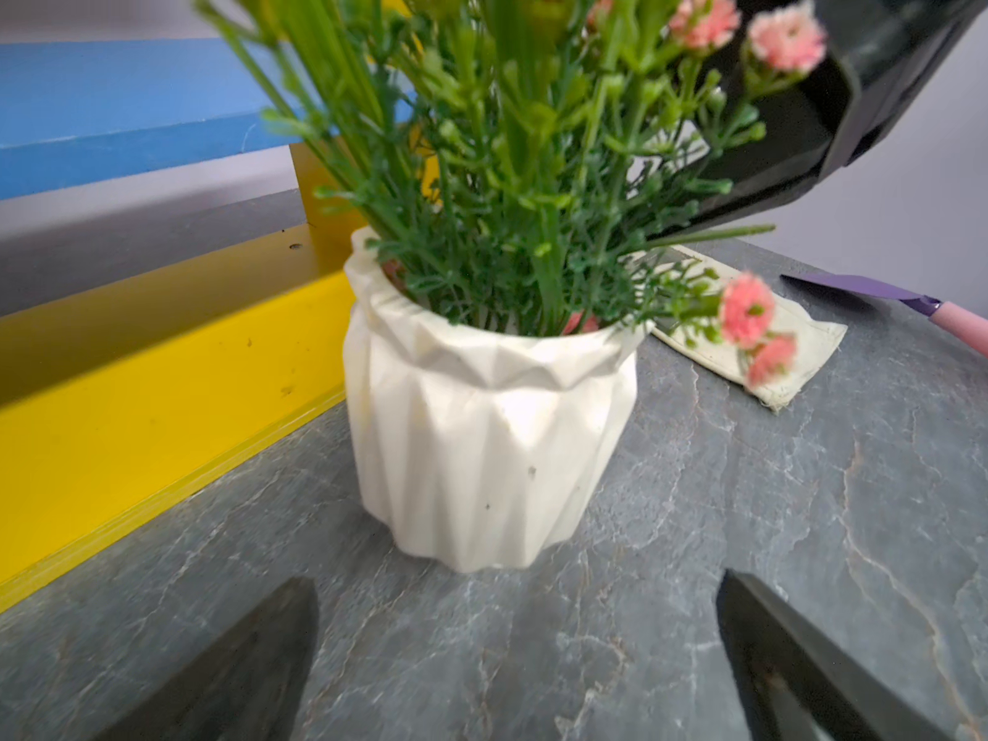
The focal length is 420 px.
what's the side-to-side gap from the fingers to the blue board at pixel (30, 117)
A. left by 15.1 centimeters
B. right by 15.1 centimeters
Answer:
A.
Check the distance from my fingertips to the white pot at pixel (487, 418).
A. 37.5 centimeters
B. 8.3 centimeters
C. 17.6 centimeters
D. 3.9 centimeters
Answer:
D.
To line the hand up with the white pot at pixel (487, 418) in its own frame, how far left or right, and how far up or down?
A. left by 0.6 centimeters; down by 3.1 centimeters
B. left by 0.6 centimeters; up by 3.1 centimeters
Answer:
B.
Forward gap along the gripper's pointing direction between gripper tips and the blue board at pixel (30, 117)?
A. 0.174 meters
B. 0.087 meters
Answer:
B.
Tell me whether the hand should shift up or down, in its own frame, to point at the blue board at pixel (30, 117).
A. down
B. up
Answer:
B.
